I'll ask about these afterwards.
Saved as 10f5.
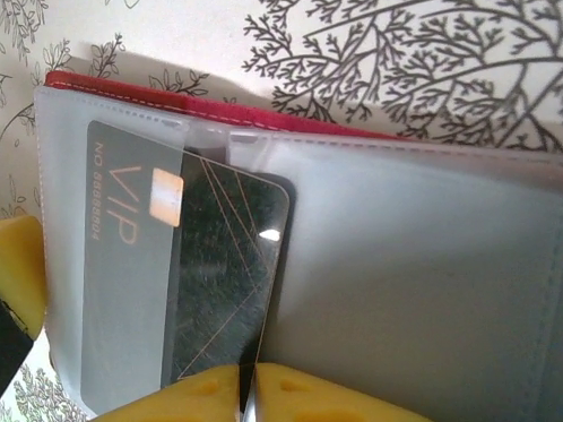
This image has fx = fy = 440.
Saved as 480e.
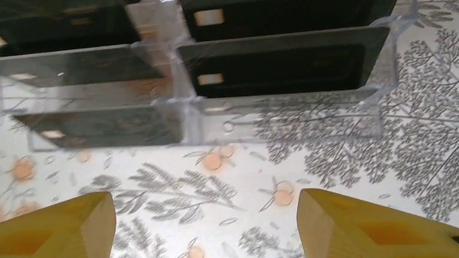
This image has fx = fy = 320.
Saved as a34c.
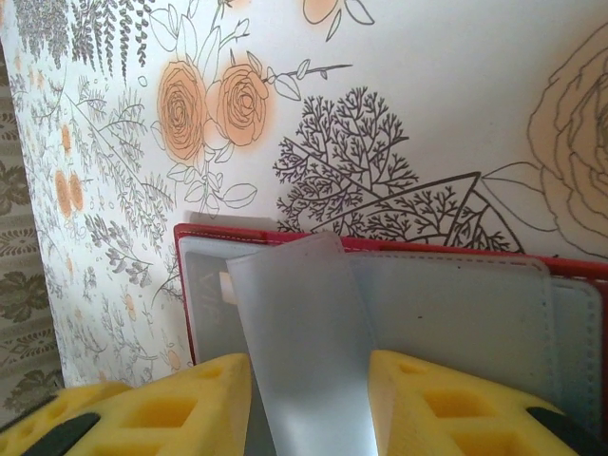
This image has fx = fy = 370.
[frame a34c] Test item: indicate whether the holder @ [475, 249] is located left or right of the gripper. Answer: Easy: right.
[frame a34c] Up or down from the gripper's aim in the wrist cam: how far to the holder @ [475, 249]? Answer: A correction of 3.5 centimetres up.
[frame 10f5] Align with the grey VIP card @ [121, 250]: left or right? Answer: left
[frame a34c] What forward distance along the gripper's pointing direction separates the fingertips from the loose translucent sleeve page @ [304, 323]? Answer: That'd be 0.6 centimetres.
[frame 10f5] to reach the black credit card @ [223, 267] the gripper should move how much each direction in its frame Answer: Approximately 0.5 centimetres left, 2.3 centimetres up and 0.9 centimetres forward.
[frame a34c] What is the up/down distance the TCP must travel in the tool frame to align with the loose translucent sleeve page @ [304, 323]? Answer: Around 0.9 centimetres up, I think.
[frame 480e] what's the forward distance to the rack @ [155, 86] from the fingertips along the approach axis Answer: I'd say 11.9 centimetres.
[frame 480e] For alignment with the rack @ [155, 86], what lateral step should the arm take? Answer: 3.1 centimetres left, roughly.
